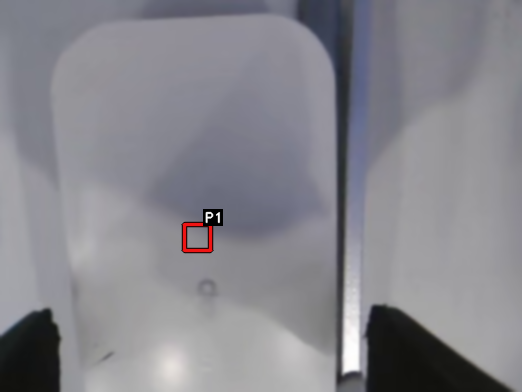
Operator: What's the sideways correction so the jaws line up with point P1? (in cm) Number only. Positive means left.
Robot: 0.3
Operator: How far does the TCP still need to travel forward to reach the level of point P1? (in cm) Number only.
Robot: 1.4
